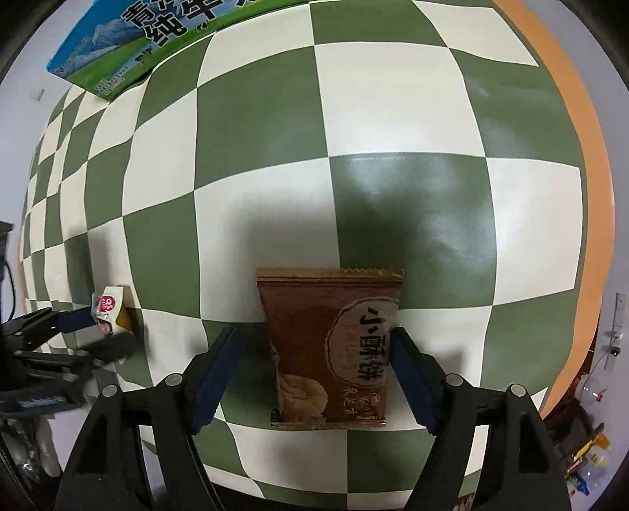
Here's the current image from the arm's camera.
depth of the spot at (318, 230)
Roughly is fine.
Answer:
4 inches.
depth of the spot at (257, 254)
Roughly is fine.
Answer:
4 inches.
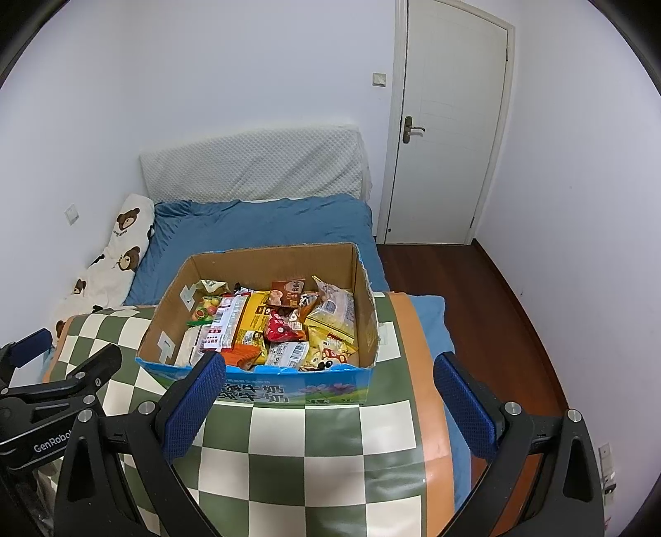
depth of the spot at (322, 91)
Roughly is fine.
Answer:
47 inches.
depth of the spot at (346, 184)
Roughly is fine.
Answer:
60 inches.
